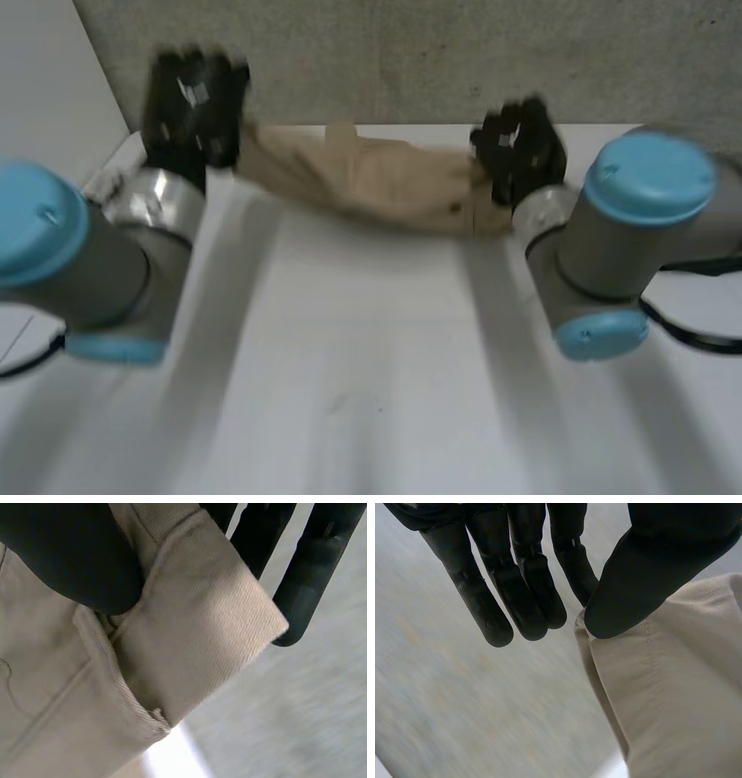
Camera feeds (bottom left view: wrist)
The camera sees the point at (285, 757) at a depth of 55.5 cm.
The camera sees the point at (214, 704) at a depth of 57.9 cm.
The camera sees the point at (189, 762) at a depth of 58.9 cm.
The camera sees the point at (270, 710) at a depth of 56.0 cm.
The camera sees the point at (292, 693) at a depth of 55.2 cm.
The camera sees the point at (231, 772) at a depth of 57.3 cm.
